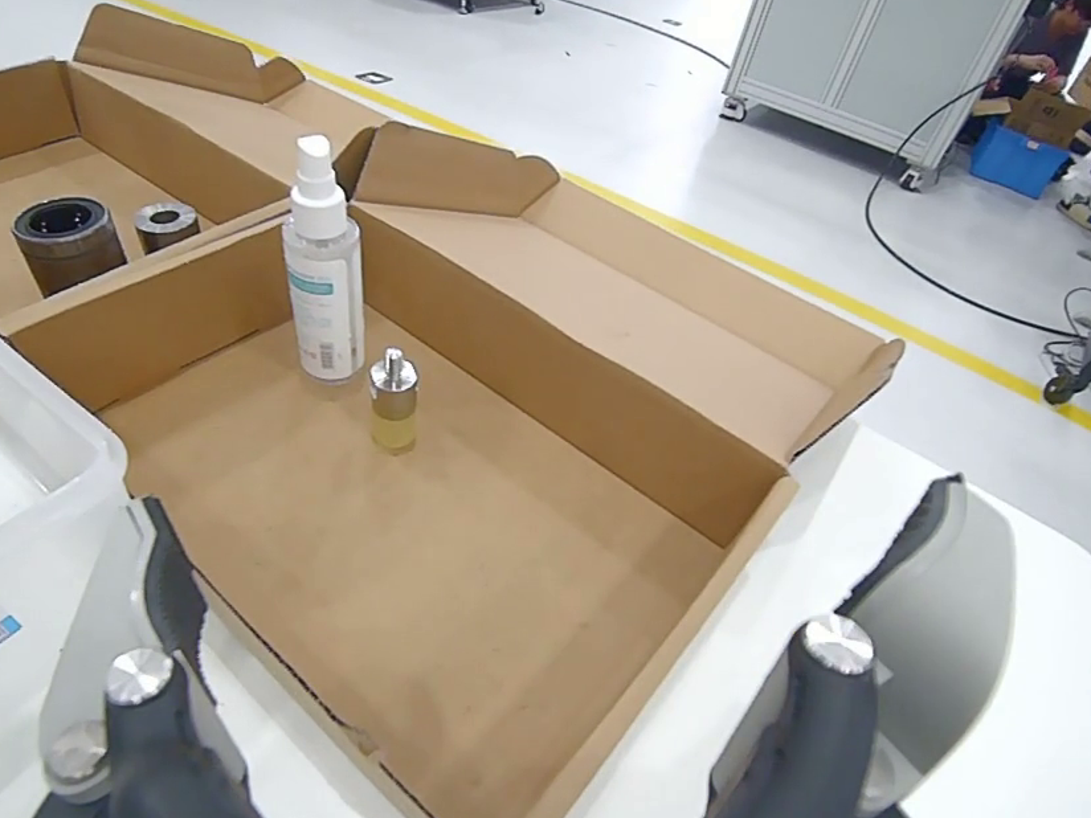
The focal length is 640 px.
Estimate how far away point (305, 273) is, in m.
0.340
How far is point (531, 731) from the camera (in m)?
0.278
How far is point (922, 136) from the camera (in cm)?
235.4
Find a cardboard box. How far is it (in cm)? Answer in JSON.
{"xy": [477, 606], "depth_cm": 31.4}
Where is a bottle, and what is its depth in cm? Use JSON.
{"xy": [323, 242], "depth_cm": 32.8}
